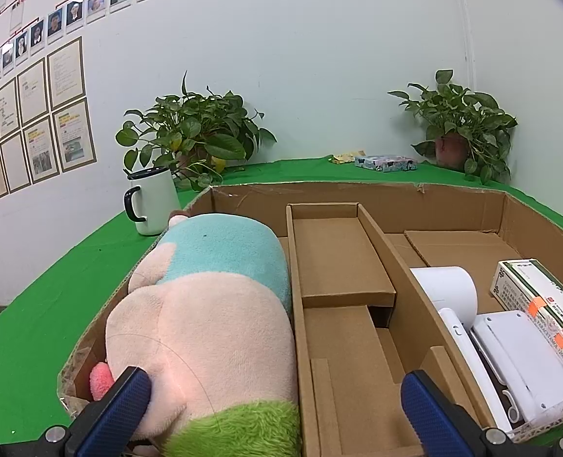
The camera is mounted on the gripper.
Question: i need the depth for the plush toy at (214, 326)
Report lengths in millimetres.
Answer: It's 122 mm away.

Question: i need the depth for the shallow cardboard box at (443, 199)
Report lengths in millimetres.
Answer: It's 406 mm away.

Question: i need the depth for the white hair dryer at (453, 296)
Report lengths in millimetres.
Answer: It's 193 mm away.

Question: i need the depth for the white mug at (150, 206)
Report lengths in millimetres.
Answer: It's 505 mm away.

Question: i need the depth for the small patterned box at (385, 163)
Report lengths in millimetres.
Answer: It's 981 mm away.

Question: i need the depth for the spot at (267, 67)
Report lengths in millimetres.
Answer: It's 1245 mm away.

